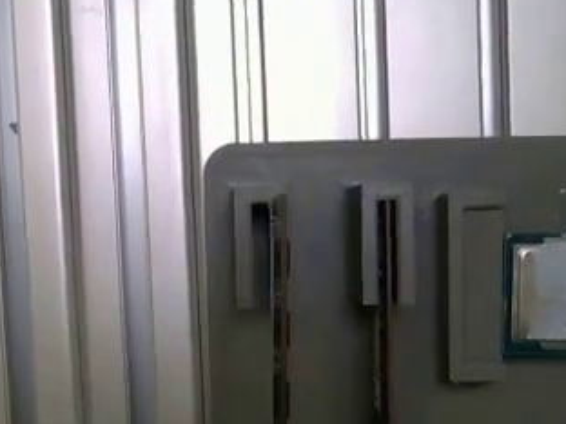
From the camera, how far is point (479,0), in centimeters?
about 23.9 cm
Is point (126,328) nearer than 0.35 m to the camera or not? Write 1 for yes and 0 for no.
1
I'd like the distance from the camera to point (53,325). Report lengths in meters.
about 0.225 m
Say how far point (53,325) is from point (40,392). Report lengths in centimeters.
about 2.2 cm
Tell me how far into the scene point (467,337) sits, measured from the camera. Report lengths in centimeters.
about 21.6 cm
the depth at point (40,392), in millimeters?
about 224 mm
